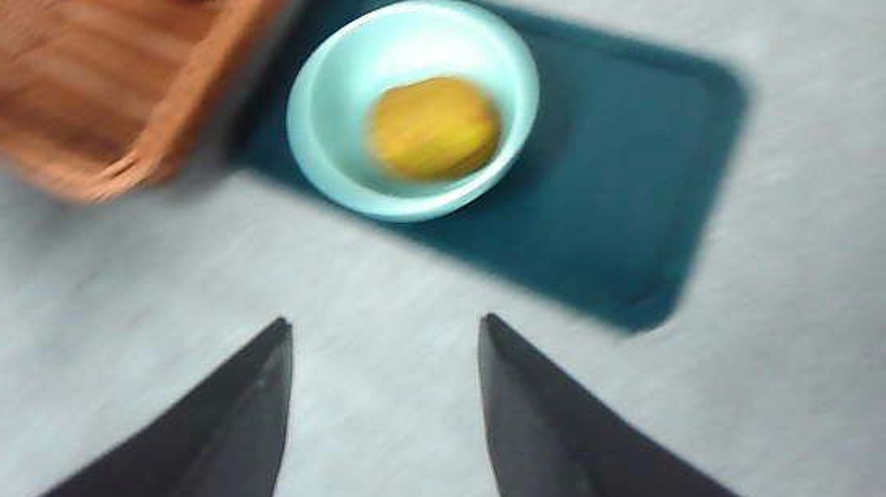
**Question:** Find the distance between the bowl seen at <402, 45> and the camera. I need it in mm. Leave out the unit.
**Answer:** 409

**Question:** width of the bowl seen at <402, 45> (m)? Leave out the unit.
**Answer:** 0.128

